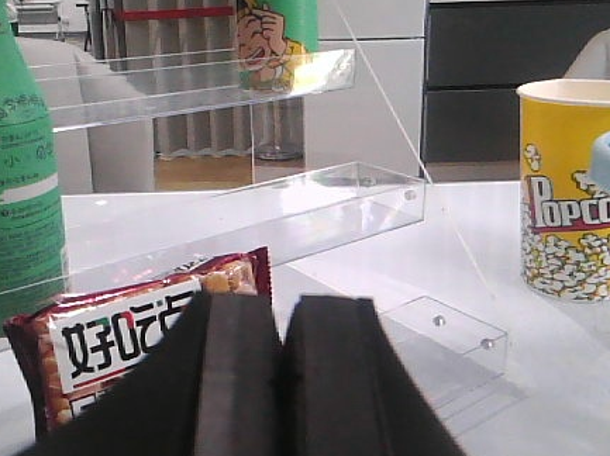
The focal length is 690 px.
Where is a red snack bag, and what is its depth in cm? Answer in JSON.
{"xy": [78, 345], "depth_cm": 32.7}
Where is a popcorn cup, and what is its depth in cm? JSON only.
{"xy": [572, 221], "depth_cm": 57.4}
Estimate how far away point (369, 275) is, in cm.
66.5
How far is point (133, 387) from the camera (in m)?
0.084
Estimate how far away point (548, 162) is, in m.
0.572
